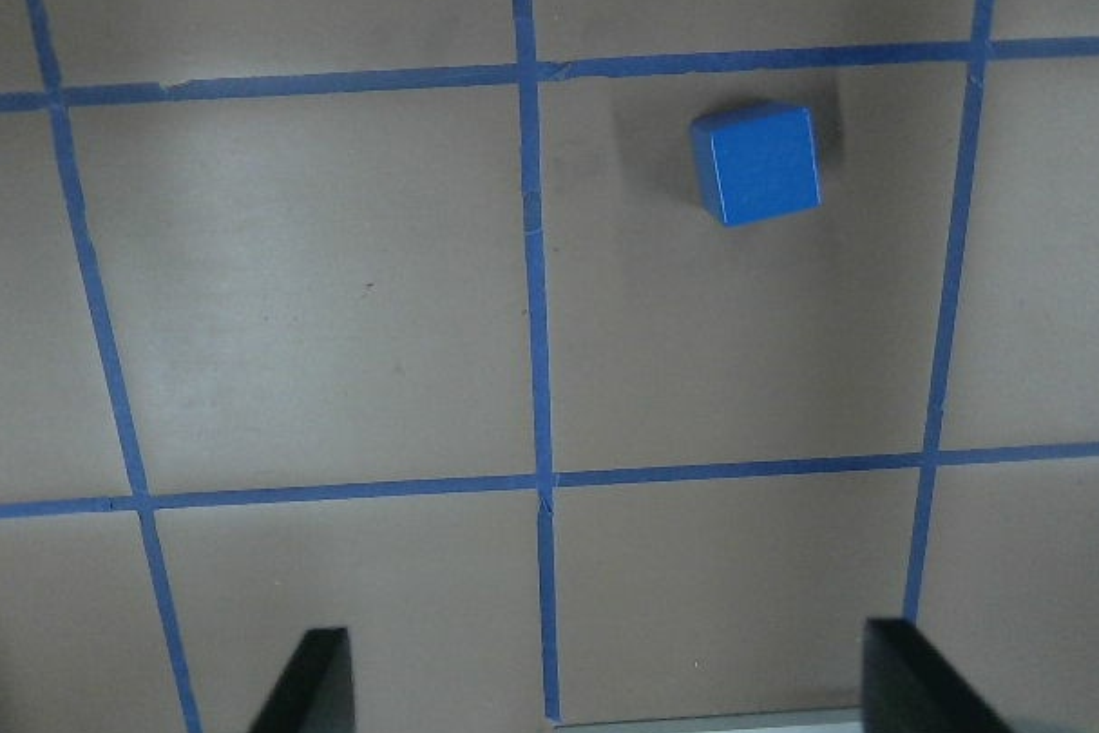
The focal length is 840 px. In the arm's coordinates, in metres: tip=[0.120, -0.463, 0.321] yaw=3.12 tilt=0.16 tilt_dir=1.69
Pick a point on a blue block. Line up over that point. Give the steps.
Blue block: at (755, 152)
Going straight down, the gripper lands at: (547, 289)
Error right in the picture ~ 0.100 m
Error up in the picture ~ 0.075 m
Picture right, in the arm's axes = (cos(yaw), sin(yaw)) = (cos(3.12), sin(3.12)) = (-1.000, 0.022)
Picture up, in the arm's axes = (-sin(yaw), cos(yaw)) = (-0.022, -1.000)
Move = error right * picture right + error up * picture up = 0.100 * (-1.000, 0.022) + 0.075 * (-0.022, -1.000) = (-0.102, -0.073) m
New position = tip + move = (0.120, -0.463) + (-0.102, -0.073) = (0.018, -0.536) m
Distance to move = sqrt((-0.102)**2 + (-0.073)**2) = 0.125 m
Lined up before the move (within 0.02 m)? 0.125 >= 0.02, so no
